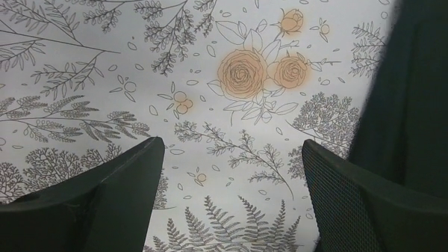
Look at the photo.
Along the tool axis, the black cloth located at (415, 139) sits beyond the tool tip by 7 cm.
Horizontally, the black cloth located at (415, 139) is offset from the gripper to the right.
